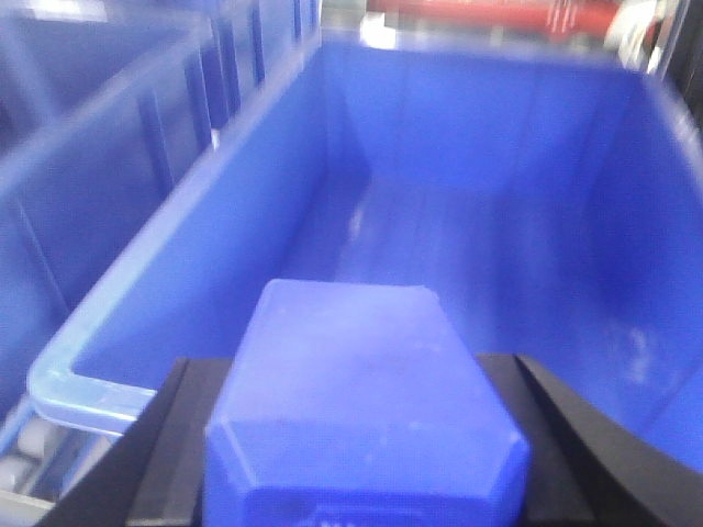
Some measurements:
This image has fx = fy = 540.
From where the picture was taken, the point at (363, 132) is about 0.637 meters away.
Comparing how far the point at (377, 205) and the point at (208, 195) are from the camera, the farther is the point at (377, 205).
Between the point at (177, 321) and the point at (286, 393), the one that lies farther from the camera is the point at (177, 321).
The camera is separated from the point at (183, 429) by 0.083 meters.
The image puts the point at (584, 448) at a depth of 0.077 meters.
